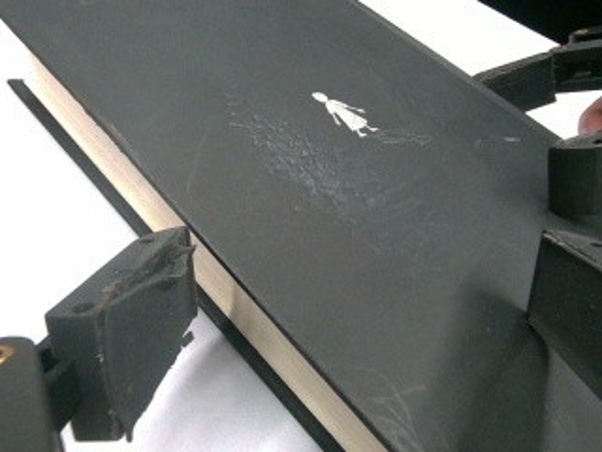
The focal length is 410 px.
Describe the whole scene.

A thick book with a scuffed dark cover and pale page edges lies on a white surface. A small white figure in a dress is printed on the cover. Worn black gripper parts reach in from the left and right, and a bit of what looks like a fingertip shows at the right edge.

Depth to pixel 537,206, please. In inches, please.

About 5.7in.

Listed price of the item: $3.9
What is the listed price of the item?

$3.9

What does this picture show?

It shows a dark-covered book with a small white figure on its cover, lying on a white surface between black gripper parts.

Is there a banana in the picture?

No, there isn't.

